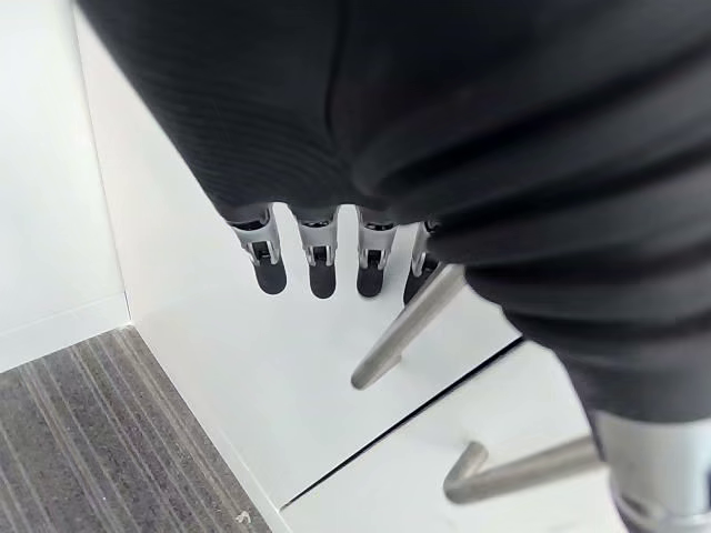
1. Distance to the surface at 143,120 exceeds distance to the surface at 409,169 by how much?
218mm.
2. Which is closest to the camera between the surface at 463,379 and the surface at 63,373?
The surface at 463,379.
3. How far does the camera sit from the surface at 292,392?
302mm.
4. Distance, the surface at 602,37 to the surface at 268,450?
464mm.
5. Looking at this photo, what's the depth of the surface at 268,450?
409mm.
